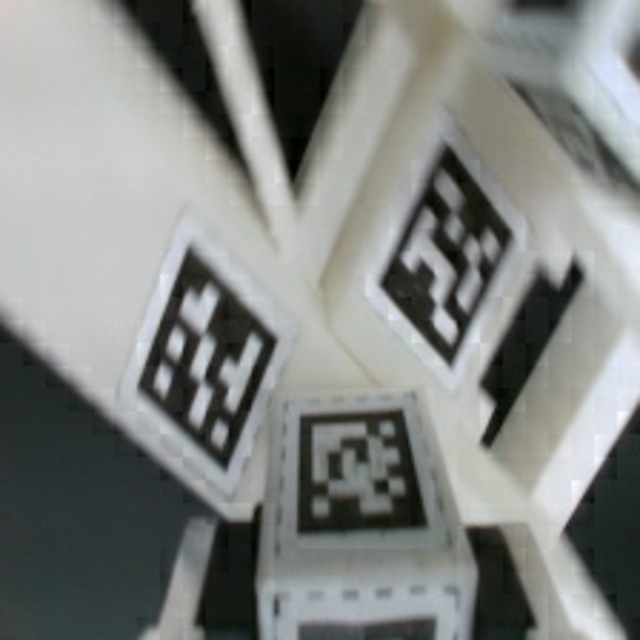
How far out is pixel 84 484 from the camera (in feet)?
0.653

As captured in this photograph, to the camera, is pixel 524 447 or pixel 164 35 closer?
pixel 164 35

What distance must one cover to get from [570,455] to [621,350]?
31 millimetres

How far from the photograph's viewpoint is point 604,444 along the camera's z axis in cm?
18.8

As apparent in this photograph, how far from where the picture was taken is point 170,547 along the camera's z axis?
0.209 m

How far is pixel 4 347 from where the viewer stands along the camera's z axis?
183 mm

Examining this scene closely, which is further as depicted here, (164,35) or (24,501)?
(24,501)

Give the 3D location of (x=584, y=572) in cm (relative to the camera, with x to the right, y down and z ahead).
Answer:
(13.6, 7.6, 23.7)

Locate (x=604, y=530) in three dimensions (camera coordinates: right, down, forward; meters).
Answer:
(0.145, 0.063, 0.234)

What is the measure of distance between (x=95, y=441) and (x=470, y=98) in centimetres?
16.8

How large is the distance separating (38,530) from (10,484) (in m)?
0.016

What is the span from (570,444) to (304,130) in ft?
0.431

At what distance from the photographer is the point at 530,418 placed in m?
0.205

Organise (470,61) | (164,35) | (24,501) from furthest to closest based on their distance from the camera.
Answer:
1. (24,501)
2. (164,35)
3. (470,61)

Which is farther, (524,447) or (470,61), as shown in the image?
(524,447)

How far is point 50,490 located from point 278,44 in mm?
146

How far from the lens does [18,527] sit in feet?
0.658

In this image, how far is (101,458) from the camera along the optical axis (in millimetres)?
197

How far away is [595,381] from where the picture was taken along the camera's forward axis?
183mm

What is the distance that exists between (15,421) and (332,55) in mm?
157

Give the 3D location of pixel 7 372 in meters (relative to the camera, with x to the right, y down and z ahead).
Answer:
(-0.131, 0.013, 0.186)

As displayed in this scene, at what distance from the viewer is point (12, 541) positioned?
202mm

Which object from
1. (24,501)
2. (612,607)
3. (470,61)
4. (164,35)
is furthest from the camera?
(612,607)
